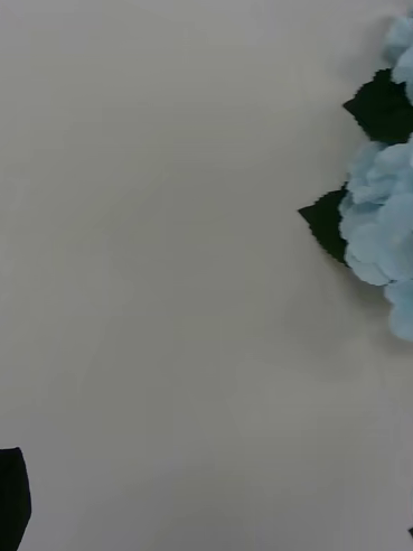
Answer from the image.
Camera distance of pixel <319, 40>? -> 29.9 centimeters
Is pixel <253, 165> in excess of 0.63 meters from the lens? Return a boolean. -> false
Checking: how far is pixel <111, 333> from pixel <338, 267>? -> 15.3 centimeters
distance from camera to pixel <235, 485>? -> 26.4 centimeters
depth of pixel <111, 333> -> 24.8 centimeters
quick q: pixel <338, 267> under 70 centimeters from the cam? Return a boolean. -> true
